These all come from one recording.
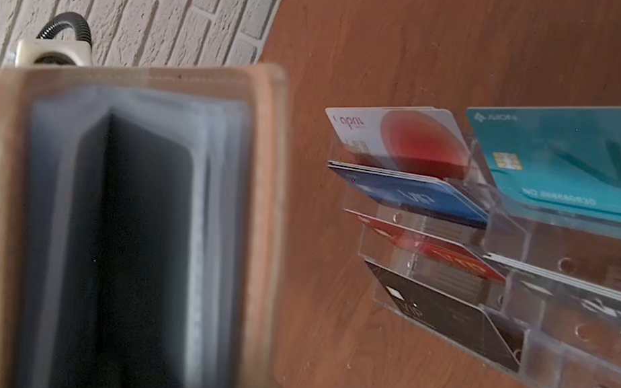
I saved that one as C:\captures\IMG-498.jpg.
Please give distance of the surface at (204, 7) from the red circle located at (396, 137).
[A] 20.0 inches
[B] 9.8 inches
[A]

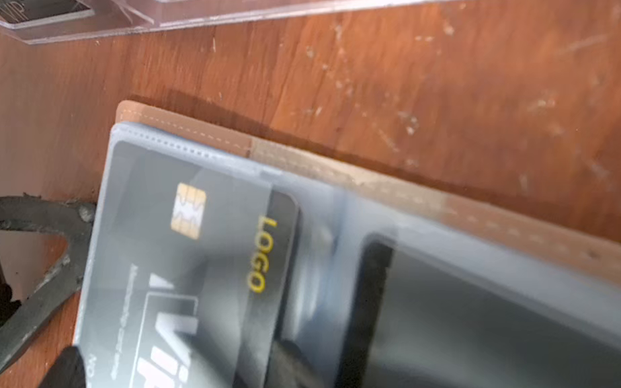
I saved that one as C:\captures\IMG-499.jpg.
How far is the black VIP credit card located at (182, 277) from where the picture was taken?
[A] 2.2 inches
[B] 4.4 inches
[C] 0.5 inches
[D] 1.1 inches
[B]

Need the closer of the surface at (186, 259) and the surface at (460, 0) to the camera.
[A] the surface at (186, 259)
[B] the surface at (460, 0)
[B]

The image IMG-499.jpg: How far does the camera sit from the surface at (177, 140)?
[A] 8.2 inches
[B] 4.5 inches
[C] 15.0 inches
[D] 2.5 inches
[B]

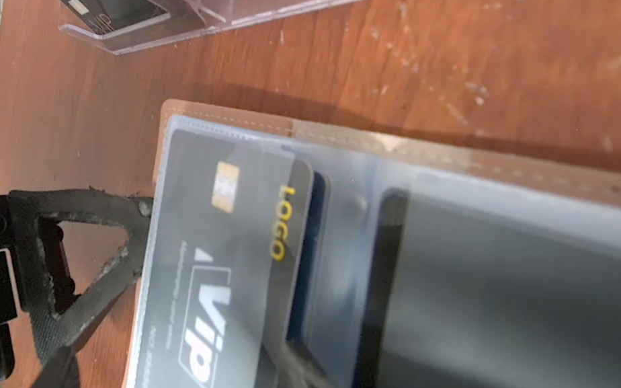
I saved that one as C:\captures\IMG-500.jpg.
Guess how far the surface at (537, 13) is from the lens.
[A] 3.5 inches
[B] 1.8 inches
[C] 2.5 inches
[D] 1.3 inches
[A]

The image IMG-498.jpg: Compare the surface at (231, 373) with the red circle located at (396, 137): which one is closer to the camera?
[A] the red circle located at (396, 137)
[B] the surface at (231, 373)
[B]

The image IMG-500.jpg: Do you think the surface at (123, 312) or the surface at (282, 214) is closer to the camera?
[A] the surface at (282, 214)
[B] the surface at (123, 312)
[A]

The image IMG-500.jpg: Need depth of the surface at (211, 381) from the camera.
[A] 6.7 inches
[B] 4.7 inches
[B]

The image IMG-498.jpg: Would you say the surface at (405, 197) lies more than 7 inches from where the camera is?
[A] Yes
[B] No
[A]

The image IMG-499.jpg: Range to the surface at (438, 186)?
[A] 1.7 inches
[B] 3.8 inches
[B]

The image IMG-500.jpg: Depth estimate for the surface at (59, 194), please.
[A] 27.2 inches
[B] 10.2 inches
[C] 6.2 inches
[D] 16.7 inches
[C]

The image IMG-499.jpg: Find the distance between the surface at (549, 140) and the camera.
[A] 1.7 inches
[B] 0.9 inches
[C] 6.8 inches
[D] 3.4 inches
[D]

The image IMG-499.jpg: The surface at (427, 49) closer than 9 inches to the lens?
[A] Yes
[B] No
[A]

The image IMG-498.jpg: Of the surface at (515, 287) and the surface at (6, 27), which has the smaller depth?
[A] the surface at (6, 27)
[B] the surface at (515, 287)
[B]

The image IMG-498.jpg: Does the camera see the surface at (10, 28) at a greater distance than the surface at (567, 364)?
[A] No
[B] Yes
[B]

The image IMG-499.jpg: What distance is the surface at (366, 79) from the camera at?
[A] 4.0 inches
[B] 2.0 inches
[A]

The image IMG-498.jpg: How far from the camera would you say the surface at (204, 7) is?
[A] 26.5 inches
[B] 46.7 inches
[A]

